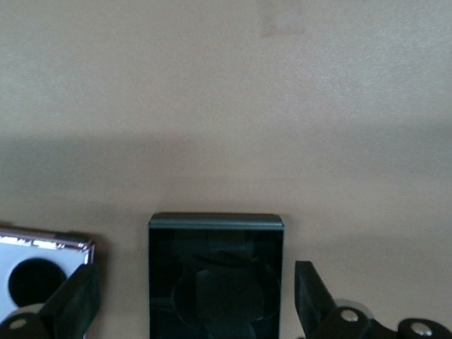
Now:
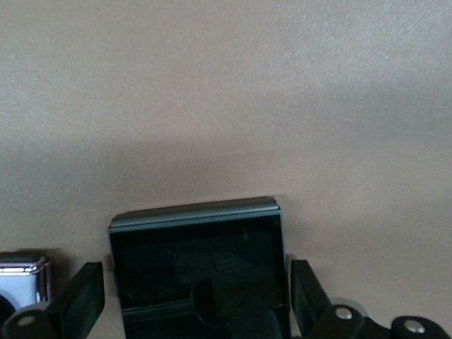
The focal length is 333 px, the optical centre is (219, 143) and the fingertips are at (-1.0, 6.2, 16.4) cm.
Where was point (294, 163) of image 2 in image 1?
[299, 190]
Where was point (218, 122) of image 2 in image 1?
[243, 151]
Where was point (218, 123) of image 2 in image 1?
[243, 152]
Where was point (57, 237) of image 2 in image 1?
[103, 225]
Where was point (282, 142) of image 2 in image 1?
[291, 173]
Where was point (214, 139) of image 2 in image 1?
[238, 164]
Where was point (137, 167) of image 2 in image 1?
[173, 178]
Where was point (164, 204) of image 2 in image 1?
[192, 209]
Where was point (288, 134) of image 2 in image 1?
[297, 167]
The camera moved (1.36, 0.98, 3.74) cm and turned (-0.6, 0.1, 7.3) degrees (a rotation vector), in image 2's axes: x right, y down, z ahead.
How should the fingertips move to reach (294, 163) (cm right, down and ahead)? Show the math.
Same point in image 1: (299, 190)
Lens distortion: small
Without the rotation = (299, 190) rotated by (0.6, -0.1, -7.3) degrees = (303, 176)
Parallax in y = 176 - 163 = 13 px
Pixels from centre = 176 - 143 = 33 px
Depth = (focal length * move down - pixels from centre * move ahead) / parallax = (333 * 0.98 - 33 * 3.74) / 13 = (326.34 - 123.42) / 13 = 202.92 / 13 = 15.6 cm
Right of the camera = (x - centre x) * depth / focal length = (294 - 219) * 15.6 / 333 = 3.5 cm
Down from the camera = (y - centre y) * depth / focal length = (163 - 143) * 15.6 / 333 = 0.9 cm
Offset = (right, down, depth) - fingertips = (3.5, 0.9, 15.6) - (-1.0, 6.2, 16.4) = (4.5, -5.3, -0.8) cm
Between the fingers? no
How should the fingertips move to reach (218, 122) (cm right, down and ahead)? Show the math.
Same point in image 1: (243, 151)
Lens distortion: small
Without the rotation = (243, 151) rotated by (0.6, -0.1, -7.3) degrees = (243, 144)
Parallax in x = 243 - 218 = 25 px
Pixels from centre = 243 - 219 = 24 px
Depth = (focal length * move right - pixels from centre * move ahead) / parallax = (333 * 1.36 - 24 * 3.74) / 25 = (452.88 - 89.76) / 25 = 363.12 / 25 = 14.5 cm
Right of the camera = (x - centre x) * depth / focal length = (218 - 219) * 14.5 / 333 = 0.0 cm
Down from the camera = (y - centre y) * depth / focal length = (122 - 143) * 14.5 / 333 = -0.9 cm
Offset = (right, down, depth) - fingertips = (0.0, -0.9, 14.5) - (-1.0, 6.2, 16.4) = (1.0, -7.1, -1.9) cm
Between the fingers? no
